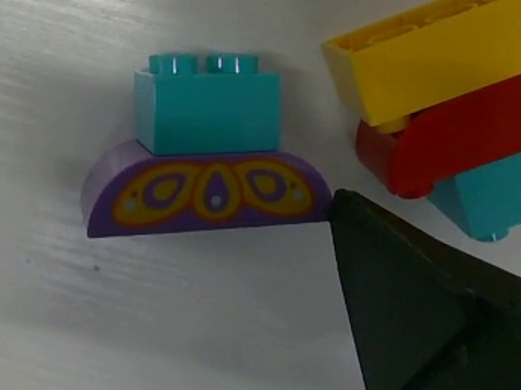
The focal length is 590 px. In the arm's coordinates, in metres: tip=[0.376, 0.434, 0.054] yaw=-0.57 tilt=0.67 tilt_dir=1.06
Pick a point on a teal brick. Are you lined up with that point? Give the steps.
Teal brick: pixel (219, 106)
Where the gripper would land if lowered vertically: (160, 204)
Error right in the picture ≈ 0.015 m
Error up in the picture ≈ 0.024 m
Picture right, in the arm's axes = (cos(yaw), sin(yaw)) = (cos(-0.57), sin(-0.57)) = (0.842, -0.540)
Picture up, in the arm's axes = (-sin(yaw), cos(yaw)) = (0.540, 0.842)
Move = error right × picture right + error up × picture up = 0.015 × (0.842, -0.540) + 0.024 × (0.540, 0.842) = (0.026, 0.012) m
Target = tip + move = (0.376, 0.434) + (0.026, 0.012) = (0.402, 0.446) m
Length of the move = √(0.026² + 0.012²) = 0.029 m
Lined up (within 0.02 m)? 0.029 ≥ 0.02, so no
